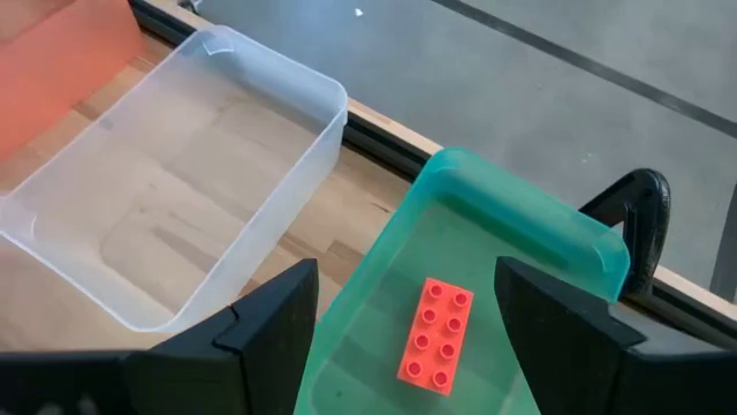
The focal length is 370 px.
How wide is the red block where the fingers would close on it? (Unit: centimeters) 3.2 centimetres
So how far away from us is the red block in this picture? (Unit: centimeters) 22.9 centimetres
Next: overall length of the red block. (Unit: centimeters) 6.4 centimetres
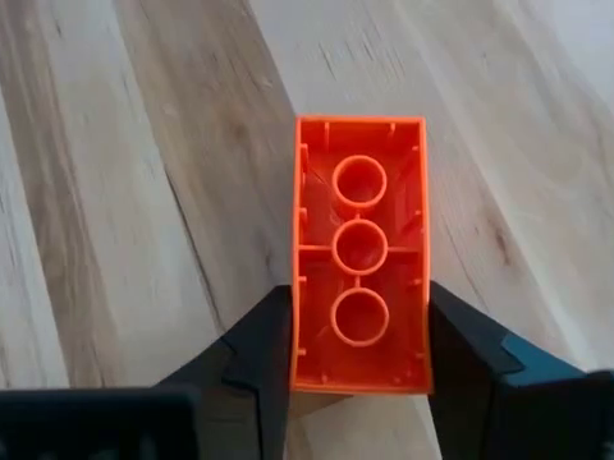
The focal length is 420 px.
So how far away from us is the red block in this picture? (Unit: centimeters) 9.6 centimetres
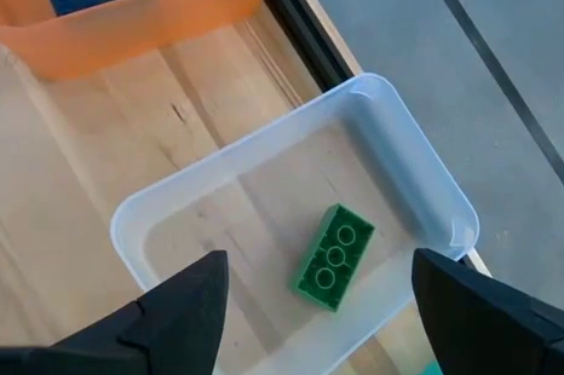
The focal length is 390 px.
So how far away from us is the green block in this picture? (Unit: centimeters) 26.2 centimetres
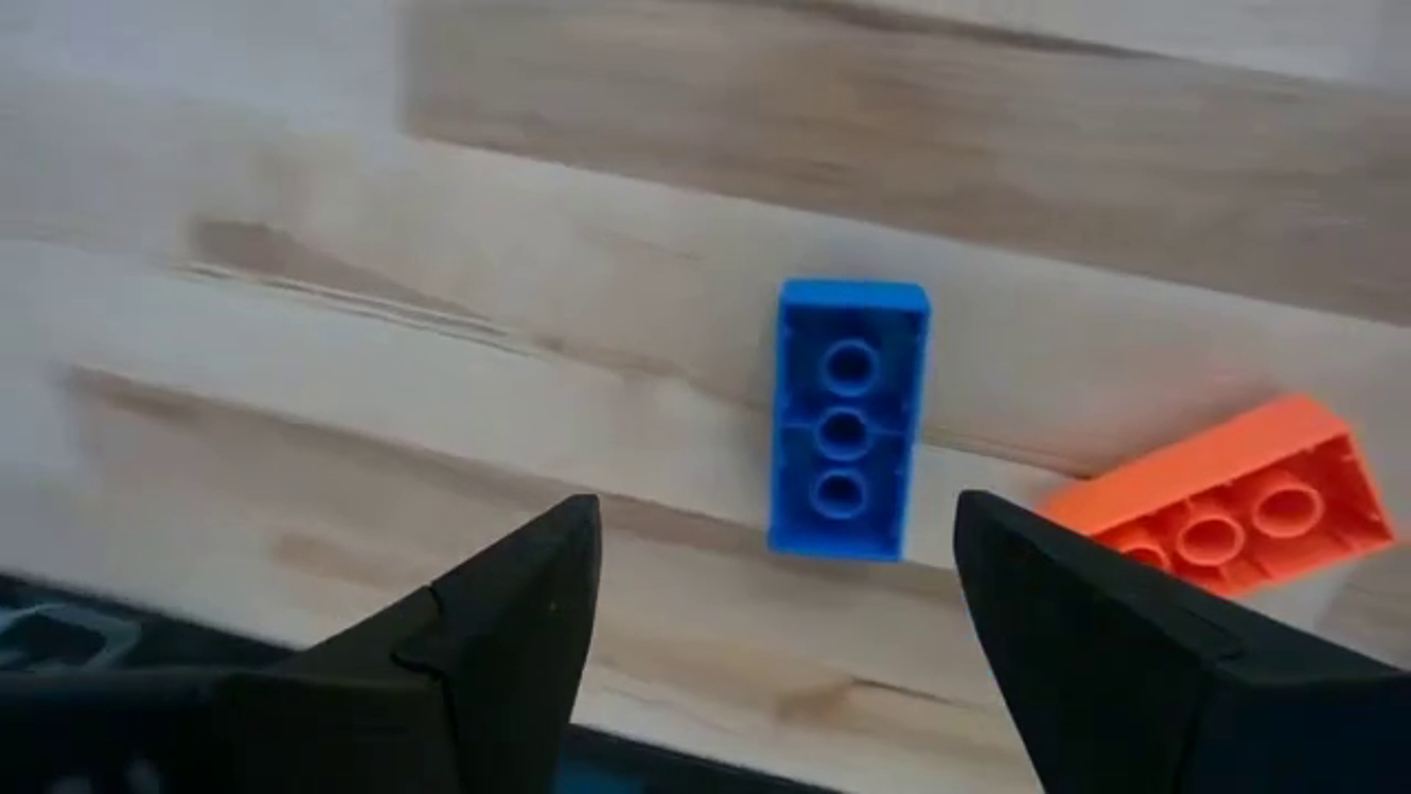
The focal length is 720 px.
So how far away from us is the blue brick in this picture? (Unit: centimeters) 16.5 centimetres
